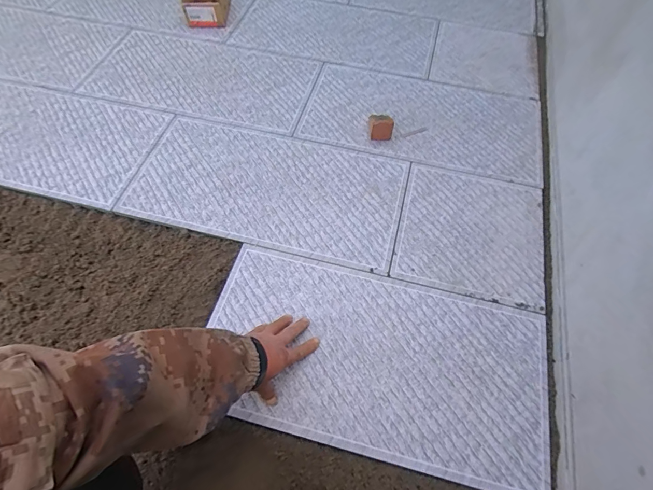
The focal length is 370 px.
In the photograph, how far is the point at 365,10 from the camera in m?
1.111

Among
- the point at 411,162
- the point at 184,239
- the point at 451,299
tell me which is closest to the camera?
the point at 451,299

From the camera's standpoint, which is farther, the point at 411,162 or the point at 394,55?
the point at 394,55

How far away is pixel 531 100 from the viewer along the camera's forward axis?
93.4cm

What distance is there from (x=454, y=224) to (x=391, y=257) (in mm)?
160

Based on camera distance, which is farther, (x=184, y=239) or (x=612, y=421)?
(x=184, y=239)

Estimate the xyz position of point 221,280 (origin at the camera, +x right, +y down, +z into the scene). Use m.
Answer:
(-0.202, 0.067, 0.723)

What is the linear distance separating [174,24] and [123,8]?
0.173 m

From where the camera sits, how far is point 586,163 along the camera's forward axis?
66.6cm

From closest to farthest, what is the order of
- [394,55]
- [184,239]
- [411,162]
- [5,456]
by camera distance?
[5,456]
[184,239]
[411,162]
[394,55]

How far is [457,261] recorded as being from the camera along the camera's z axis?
2.376ft

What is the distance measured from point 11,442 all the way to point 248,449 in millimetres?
415

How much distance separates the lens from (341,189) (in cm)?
80.9

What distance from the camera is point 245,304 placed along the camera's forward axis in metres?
0.691

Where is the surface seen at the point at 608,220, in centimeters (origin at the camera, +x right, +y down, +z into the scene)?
(45.6, -4.0, 56.9)

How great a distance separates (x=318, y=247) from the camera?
0.745 m

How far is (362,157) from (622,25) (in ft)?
1.789

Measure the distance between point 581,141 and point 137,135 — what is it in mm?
981

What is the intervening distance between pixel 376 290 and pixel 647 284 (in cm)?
40.1

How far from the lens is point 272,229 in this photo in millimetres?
763

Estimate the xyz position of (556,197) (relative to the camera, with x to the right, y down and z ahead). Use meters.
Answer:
(0.493, -0.102, 0.757)

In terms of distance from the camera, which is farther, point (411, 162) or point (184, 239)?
point (411, 162)

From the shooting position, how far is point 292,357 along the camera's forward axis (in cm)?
60.1
